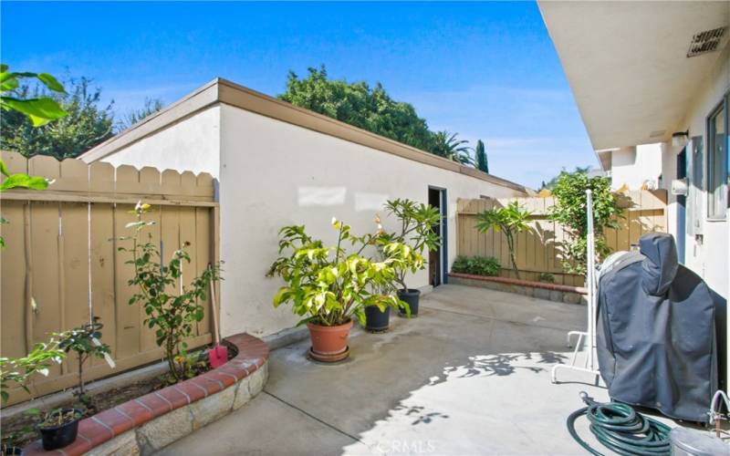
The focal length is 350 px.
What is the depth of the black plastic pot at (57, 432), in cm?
179.8
